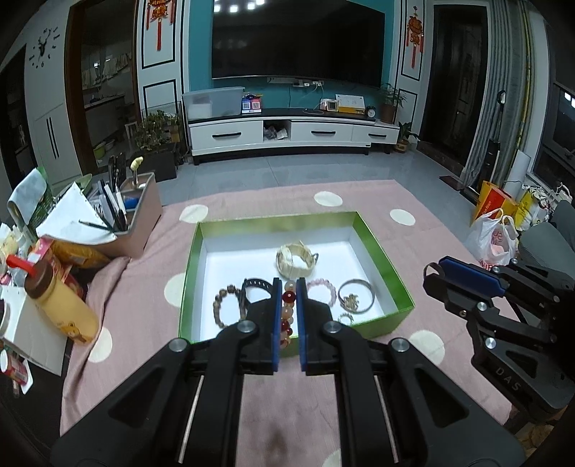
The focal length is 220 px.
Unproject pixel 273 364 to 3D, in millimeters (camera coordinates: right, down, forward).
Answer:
(-5, 48, 67)

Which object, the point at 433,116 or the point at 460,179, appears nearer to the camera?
the point at 460,179

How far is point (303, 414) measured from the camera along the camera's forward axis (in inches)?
7.44

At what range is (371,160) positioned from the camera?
198.9cm

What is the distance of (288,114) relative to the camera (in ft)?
5.534

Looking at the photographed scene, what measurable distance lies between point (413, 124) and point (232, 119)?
221.3 cm

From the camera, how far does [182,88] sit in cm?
149.4

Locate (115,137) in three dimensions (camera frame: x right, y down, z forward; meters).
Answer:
(-2.665, -1.397, 2.427)

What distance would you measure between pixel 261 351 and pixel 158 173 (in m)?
1.797

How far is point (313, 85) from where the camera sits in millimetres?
1786

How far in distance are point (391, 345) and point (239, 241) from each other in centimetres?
33.4

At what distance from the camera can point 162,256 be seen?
0.369m

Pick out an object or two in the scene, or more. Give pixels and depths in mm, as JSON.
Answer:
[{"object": "green box", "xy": [392, 275], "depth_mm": 278}]

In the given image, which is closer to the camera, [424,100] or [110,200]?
[110,200]

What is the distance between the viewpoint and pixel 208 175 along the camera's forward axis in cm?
159.0

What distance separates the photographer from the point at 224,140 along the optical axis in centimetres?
165.1

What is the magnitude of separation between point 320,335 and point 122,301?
366 mm

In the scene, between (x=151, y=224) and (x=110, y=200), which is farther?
(x=151, y=224)
